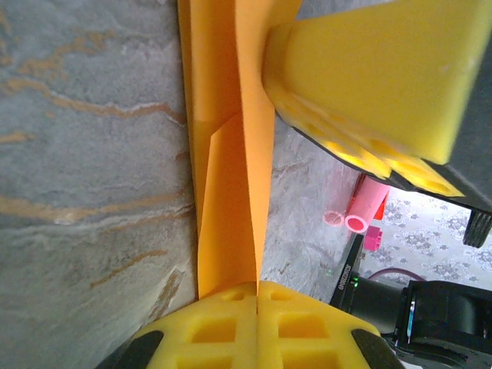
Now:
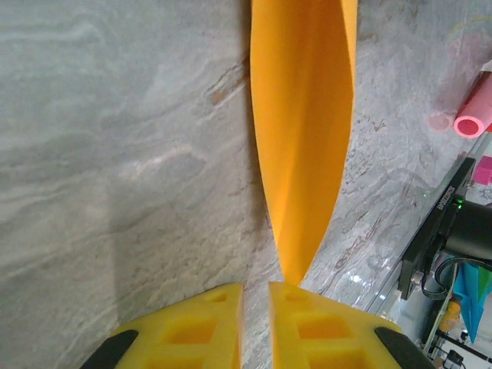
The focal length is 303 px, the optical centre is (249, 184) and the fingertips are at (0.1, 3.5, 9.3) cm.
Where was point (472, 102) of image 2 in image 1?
[356, 201]
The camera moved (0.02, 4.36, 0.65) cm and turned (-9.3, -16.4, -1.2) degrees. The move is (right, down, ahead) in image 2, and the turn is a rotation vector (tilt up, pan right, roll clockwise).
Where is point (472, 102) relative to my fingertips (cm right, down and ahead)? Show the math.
Same point in image 1: (356, 201)
Lens distortion: small
With the camera's turn undone = (356, 201) rotated by (9.3, 16.4, 1.2) degrees = (469, 154)
Parallax in y = 154 - 102 = 52 px
Pixels from centre = 154 - 184 = -30 px
Depth = (focal length × move down - pixels from centre × move ahead) / parallax = (303 × 4.36 - (-30) × 0.65) / 52 = (1321.08 - (-19.5)) / 52 = 1340.58 / 52 = 25.8 cm
Right of the camera ≈ 19.3 cm
Down from the camera ≈ -7.1 cm
From the fingertips = (right, down, depth) - fingertips = (19.3, -7.1, 25.8) - (0.1, 3.5, 9.3) = (19.2, -10.6, 16.5) cm
If I closed now, would that point be between the fingertips? no
